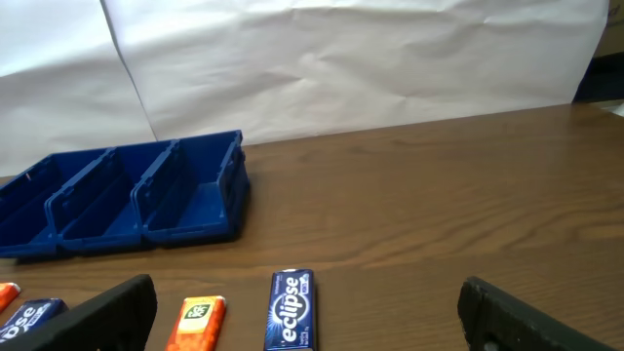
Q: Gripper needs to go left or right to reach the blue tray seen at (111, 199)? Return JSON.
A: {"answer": "left"}
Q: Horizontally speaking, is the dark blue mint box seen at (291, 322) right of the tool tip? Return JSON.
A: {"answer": false}
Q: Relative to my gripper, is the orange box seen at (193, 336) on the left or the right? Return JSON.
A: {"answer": "left"}
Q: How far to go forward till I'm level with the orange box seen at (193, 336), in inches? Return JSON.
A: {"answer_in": 4}
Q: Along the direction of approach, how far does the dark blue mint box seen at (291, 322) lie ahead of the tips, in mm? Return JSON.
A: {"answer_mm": 97}
